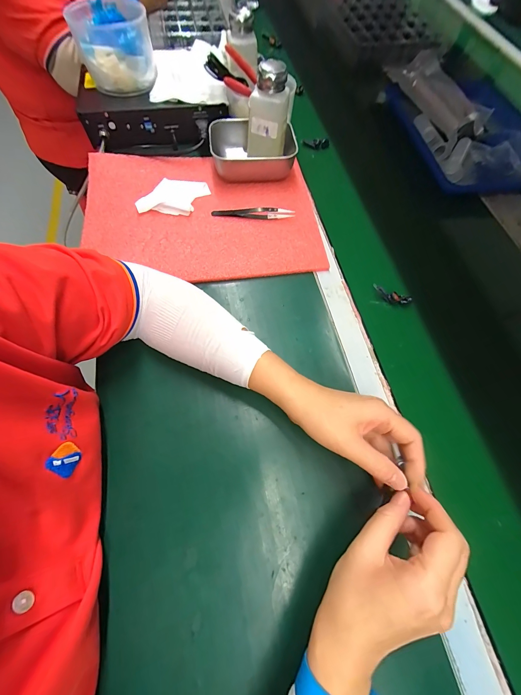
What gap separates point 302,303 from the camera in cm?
37.3

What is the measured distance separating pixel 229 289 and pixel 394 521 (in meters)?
0.31

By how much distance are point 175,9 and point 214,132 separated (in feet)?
1.64

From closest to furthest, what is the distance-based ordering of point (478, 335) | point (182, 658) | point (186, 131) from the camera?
point (182, 658) → point (186, 131) → point (478, 335)

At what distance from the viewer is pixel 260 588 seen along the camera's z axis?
24.9 cm

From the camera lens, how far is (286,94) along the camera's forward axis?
0.39m

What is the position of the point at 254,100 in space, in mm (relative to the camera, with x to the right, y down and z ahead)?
(-9, -346, 384)

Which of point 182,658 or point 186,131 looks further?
point 186,131

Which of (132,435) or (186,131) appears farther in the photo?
(186,131)

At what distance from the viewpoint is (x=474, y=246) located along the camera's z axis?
70.5 cm

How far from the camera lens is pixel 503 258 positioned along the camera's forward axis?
70.5cm

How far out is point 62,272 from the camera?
21.8cm

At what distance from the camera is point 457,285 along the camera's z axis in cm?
76.8

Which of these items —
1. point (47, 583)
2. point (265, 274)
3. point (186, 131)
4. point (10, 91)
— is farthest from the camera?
point (10, 91)

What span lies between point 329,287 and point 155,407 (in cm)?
27.7

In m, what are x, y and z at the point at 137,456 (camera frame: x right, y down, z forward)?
(-0.131, 0.117, 0.293)

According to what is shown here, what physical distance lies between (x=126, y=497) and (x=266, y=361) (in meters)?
0.20

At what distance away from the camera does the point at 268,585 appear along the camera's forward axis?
25.0 centimetres

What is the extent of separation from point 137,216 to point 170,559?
1.428 ft

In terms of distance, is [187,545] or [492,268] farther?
[492,268]

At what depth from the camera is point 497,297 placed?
2.464 feet

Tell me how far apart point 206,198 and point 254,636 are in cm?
53.0

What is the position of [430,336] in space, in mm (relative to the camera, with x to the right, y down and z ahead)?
(523, -34, 843)
